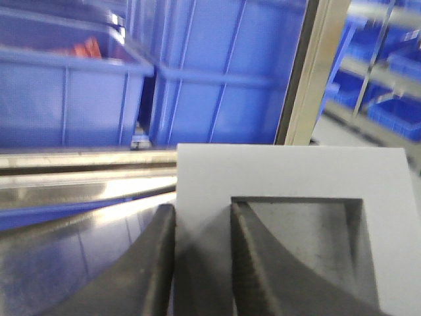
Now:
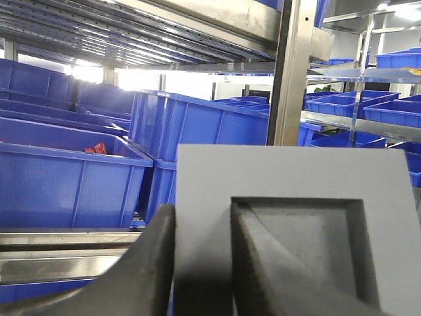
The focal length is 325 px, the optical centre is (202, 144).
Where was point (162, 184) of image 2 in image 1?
[167, 95]
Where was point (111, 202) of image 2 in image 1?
[106, 116]
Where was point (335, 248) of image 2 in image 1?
moved
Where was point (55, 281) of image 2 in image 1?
[47, 207]
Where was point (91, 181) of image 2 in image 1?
[78, 92]
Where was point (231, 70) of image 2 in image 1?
out of view
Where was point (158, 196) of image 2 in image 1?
[162, 109]
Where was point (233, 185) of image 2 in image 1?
moved
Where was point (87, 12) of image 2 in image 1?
out of view
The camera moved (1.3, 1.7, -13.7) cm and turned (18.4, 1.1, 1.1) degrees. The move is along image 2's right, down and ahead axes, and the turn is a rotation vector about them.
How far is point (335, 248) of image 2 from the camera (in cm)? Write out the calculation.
In image 1: it moved, so can't triangulate
Depth by eye ≈ 11.8 cm
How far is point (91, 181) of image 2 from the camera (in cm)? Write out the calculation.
In image 1: (78, 92)
Lens distortion: small
Without the rotation = (78, 92) rotated by (-18.4, -1.1, -1.1) degrees = (71, 200)
Parallax in x = 71 - 91 = -20 px
Pixels from centre = 71 - 202 = -131 px
Depth = (focal length * move right - pixels from centre * move ahead) / parallax = (325 * 1.3 - (-131) * (-13.7)) / (-20) = (422.5 - 1794.7) / (-20) = -1372.2 / (-20) = 68.6 cm
